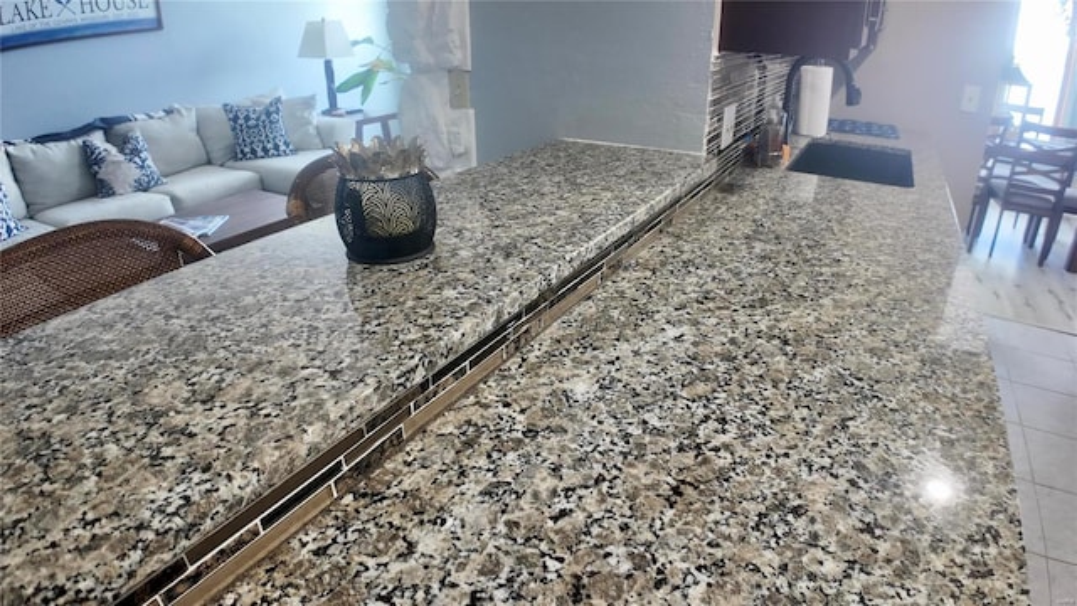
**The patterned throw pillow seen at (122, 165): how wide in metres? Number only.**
0.39

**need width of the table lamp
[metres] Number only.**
0.28

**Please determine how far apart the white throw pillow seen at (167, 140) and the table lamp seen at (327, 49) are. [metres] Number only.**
1.02

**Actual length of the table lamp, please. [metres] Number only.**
0.53

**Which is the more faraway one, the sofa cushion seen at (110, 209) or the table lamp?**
table lamp

